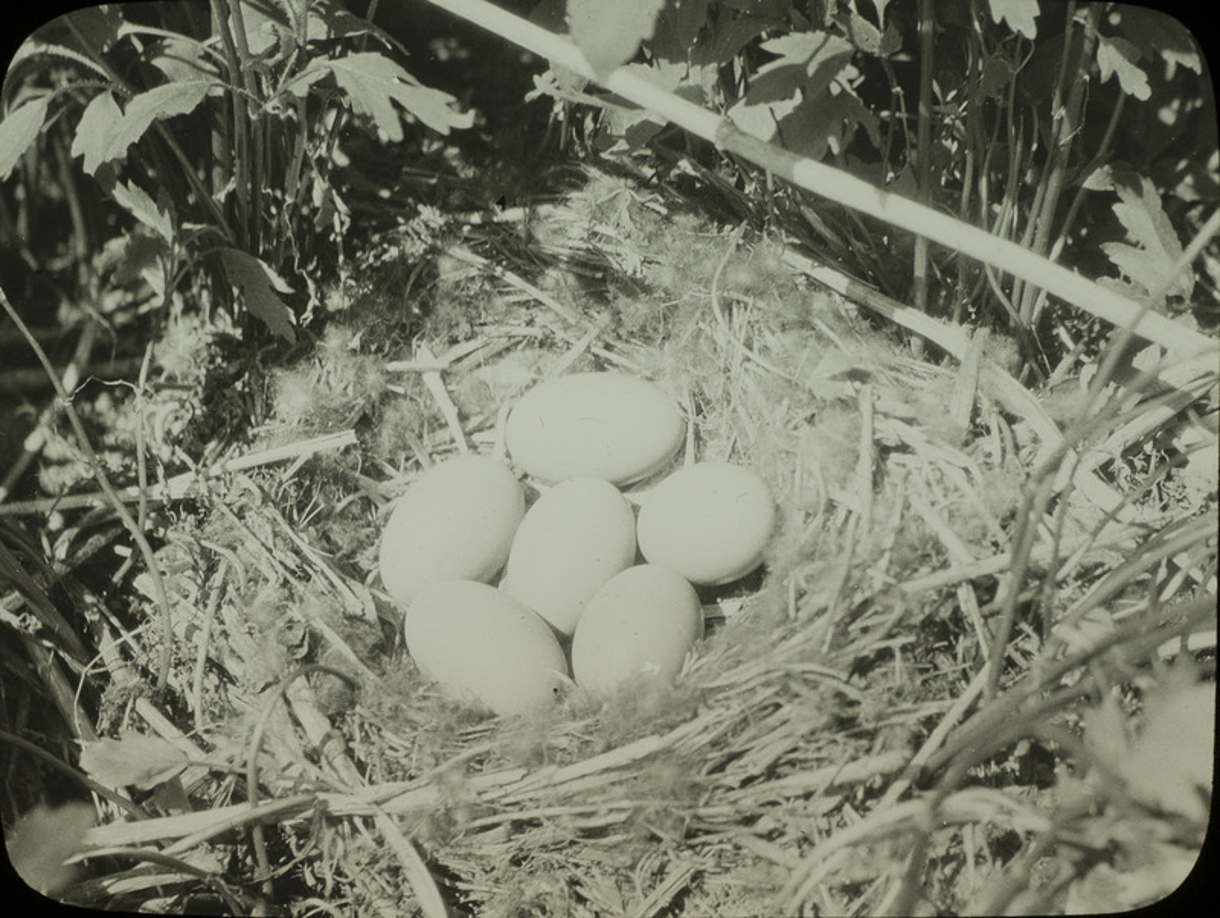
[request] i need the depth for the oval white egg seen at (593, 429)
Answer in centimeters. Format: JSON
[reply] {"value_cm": 43.4}
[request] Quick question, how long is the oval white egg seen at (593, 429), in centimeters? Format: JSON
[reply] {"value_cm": 6.1}
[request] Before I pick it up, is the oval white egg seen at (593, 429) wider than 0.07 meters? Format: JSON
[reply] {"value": false}
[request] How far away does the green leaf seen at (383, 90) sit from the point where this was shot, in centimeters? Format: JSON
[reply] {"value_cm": 40.6}
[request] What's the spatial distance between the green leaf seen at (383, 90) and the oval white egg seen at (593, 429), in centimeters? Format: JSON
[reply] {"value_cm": 12.9}
